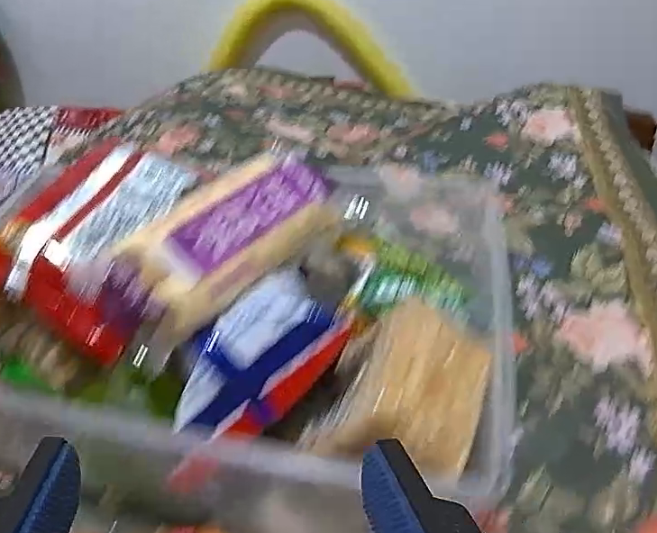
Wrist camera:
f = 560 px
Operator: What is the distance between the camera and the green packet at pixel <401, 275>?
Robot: approximately 23.8 cm
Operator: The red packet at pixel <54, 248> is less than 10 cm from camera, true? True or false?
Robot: false
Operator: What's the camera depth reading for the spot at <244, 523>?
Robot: approximately 19.3 cm
